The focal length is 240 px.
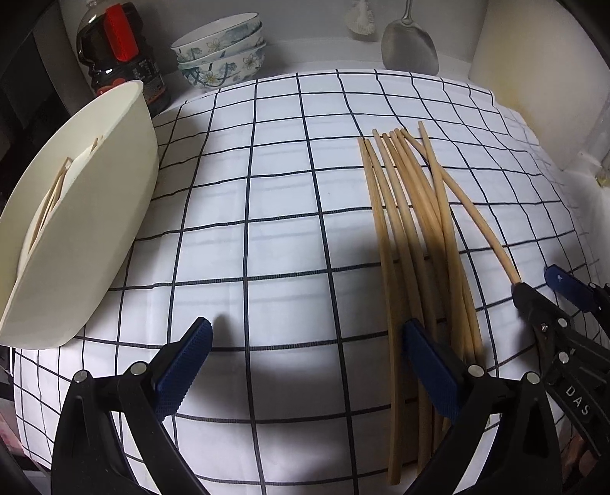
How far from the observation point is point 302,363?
4.20 inches

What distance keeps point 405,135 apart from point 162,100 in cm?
31.8

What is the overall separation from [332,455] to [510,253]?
0.583 feet

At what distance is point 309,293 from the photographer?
12.4 cm

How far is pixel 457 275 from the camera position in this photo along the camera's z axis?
117 millimetres

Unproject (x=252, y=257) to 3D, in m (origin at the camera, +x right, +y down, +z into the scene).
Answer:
(-0.030, 0.006, 0.135)

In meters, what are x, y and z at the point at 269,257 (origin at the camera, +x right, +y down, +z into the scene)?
(-0.020, 0.006, 0.135)

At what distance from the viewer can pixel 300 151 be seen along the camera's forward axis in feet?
0.580

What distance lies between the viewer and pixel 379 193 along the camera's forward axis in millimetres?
151

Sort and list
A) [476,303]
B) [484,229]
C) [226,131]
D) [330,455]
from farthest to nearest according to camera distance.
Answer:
1. [226,131]
2. [484,229]
3. [476,303]
4. [330,455]

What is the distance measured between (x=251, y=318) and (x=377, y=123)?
0.646ft

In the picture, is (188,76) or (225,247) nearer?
(225,247)

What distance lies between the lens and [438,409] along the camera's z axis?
0.061 metres

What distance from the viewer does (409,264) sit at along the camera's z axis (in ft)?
0.415

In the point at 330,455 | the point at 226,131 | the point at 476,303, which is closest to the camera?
the point at 330,455

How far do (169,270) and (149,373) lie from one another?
3.36 inches

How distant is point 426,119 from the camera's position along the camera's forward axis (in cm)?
20.1

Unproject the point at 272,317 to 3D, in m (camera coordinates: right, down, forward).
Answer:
(-0.017, 0.036, 0.118)

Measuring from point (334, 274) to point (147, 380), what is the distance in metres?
0.104

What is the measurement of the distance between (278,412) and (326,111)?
0.791 ft

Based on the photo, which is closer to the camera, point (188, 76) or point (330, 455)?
point (330, 455)

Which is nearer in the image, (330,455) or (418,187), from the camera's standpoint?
(330,455)

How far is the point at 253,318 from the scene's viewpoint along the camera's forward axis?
0.389 ft
